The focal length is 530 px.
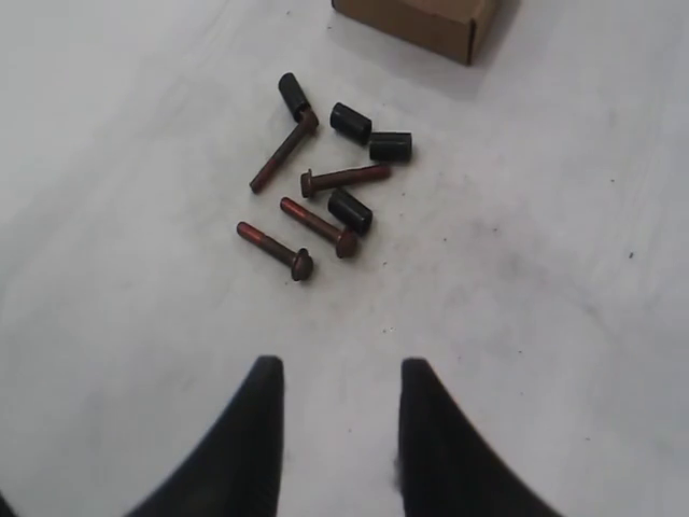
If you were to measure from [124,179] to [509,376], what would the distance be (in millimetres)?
340

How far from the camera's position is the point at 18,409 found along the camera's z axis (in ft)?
1.271

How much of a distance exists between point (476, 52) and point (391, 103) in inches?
3.21

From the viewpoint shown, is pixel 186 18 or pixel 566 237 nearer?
pixel 566 237

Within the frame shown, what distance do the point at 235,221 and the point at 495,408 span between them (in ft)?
0.751

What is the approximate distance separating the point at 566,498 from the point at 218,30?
0.468 meters

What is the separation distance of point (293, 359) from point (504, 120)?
236 mm

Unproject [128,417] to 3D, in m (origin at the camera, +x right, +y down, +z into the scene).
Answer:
(-0.147, 0.122, 0.370)

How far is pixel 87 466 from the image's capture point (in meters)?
0.361

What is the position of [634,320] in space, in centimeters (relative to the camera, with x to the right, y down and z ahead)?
(17.8, 5.2, 33.7)

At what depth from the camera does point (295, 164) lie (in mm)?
431

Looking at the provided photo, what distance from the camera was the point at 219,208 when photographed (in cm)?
42.8

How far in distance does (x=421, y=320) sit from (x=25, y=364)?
11.47 inches

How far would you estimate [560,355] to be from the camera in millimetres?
335

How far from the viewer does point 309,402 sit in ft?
1.156

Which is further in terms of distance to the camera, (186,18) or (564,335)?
(186,18)

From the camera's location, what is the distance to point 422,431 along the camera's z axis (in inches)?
3.84

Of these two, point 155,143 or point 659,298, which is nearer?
point 659,298

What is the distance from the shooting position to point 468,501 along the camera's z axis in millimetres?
78

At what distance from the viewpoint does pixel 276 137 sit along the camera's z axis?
447 millimetres

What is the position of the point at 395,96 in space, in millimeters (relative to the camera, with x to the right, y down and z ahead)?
(41, -114, 442)
